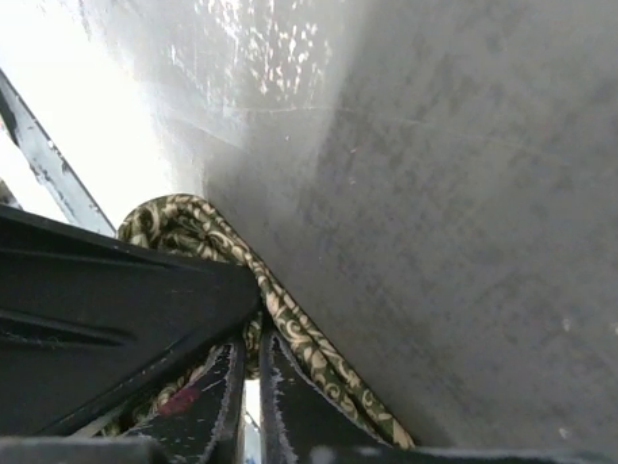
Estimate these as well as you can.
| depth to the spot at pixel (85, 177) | 28 centimetres |
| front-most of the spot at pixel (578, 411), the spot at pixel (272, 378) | the spot at pixel (578, 411) |
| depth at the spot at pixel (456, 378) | 9 centimetres |
